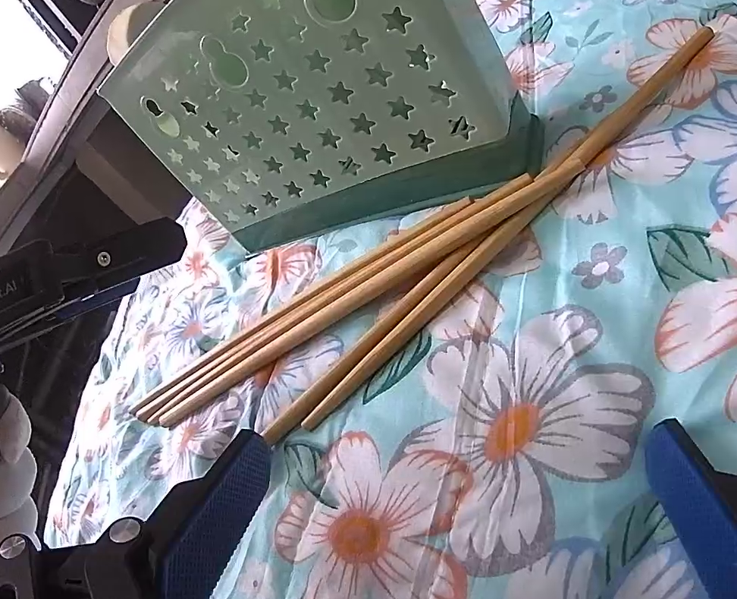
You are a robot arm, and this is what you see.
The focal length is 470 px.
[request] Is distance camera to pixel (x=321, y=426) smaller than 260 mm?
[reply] yes
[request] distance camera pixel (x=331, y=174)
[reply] 20.9 cm
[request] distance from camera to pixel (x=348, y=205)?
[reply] 22.0 cm
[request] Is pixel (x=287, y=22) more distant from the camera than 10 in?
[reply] no
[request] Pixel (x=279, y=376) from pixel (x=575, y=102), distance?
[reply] 17.8 cm
